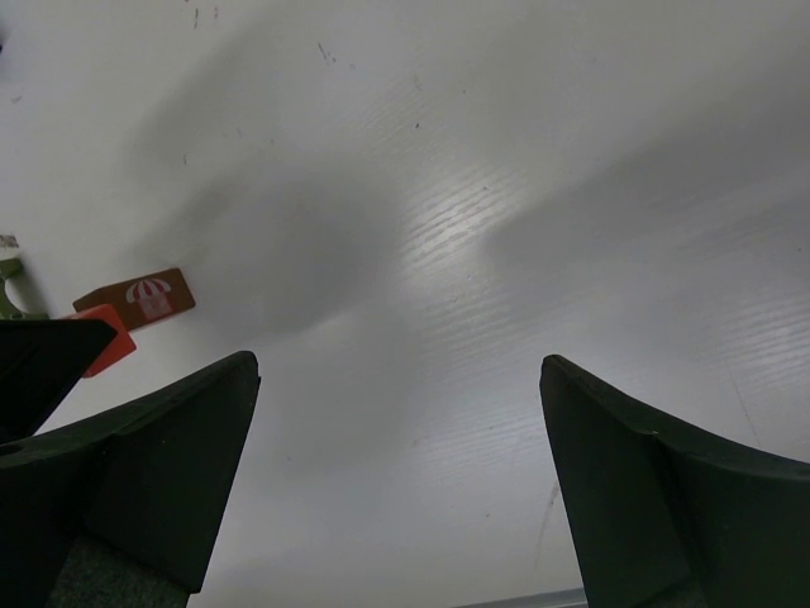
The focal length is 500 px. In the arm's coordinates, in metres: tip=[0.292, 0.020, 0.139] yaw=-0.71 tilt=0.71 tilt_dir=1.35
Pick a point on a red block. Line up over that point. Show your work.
Red block: at (122, 345)
Going straight down, the gripper lands at: (495, 279)
Offset right in the image ≈ -0.187 m
Offset up in the image ≈ -0.037 m
Image right, in the arm's axes = (cos(yaw), sin(yaw)) = (cos(-0.71), sin(-0.71)) = (0.758, -0.652)
Image up, in the arm's axes = (-sin(yaw), cos(yaw)) = (0.652, 0.758)
Move = offset right * image right + offset up * image up = -0.187 * (0.758, -0.652) + (-0.037) * (0.652, 0.758) = (-0.166, 0.094) m
Target = tip + move = (0.292, 0.020) + (-0.166, 0.094) = (0.126, 0.114) m
Length of the move = sqrt((-0.166)^2 + 0.094^2) = 0.191 m
Lined up before moving (within 0.02 m)? 0.191 >= 0.02, so no
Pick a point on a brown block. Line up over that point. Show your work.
Brown block: at (147, 298)
Going straight down, the gripper lands at: (495, 279)
Offset right in the image ≈ -0.210 m
Offset up in the image ≈ -0.022 m
Image right, in the arm's axes = (cos(yaw), sin(yaw)) = (cos(-0.71), sin(-0.71)) = (0.758, -0.652)
Image up, in the arm's axes = (-sin(yaw), cos(yaw)) = (0.652, 0.758)
Move = offset right * image right + offset up * image up = -0.210 * (0.758, -0.652) + (-0.022) * (0.652, 0.758) = (-0.174, 0.120) m
Target = tip + move = (0.292, 0.020) + (-0.174, 0.120) = (0.118, 0.140) m
Length of the move = sqrt((-0.174)^2 + 0.120^2) = 0.211 m
Lined up before moving (within 0.02 m)? 0.211 >= 0.02, so no
